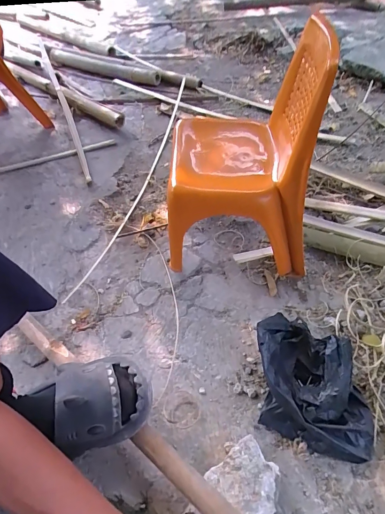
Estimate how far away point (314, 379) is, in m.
0.500
